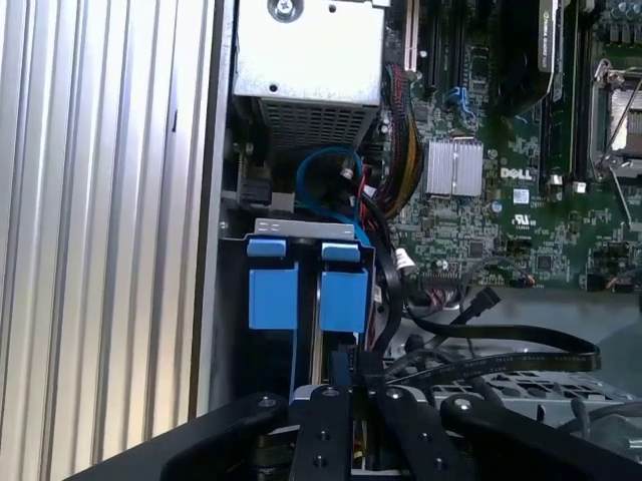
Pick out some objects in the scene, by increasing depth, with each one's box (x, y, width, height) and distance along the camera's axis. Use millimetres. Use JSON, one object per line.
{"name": "silver heatsink", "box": [234, 0, 150, 151], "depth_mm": 166}
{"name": "black flat cable", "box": [558, 401, 84, 32], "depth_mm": 205}
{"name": "black flat cable", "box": [368, 233, 36, 121], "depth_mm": 208}
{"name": "blue cable", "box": [296, 147, 74, 100], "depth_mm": 238}
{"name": "multicolored wire bundle", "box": [376, 63, 47, 156], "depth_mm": 244}
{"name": "blue cable", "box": [445, 87, 30, 31], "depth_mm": 305}
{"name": "silver heatsink", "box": [425, 140, 59, 56], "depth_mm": 308}
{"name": "green motherboard", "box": [391, 10, 251, 281], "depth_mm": 322}
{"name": "corrugated metal panel", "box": [0, 0, 214, 481], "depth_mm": 323}

